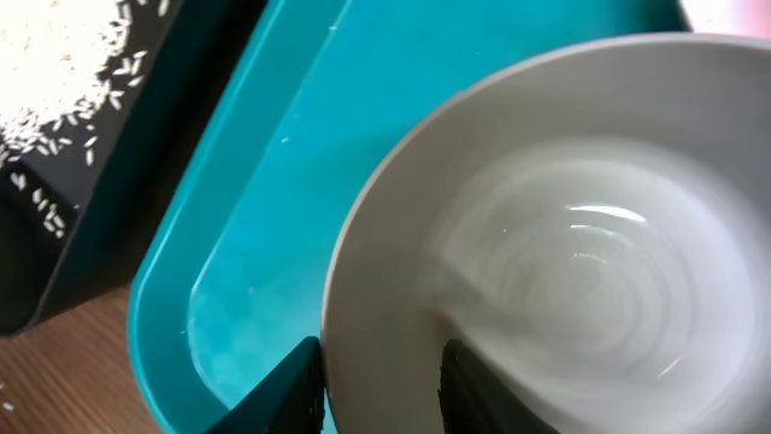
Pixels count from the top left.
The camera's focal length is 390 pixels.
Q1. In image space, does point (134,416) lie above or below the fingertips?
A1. below

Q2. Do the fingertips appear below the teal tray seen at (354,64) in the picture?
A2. yes

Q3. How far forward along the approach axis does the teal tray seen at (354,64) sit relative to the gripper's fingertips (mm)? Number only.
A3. 70

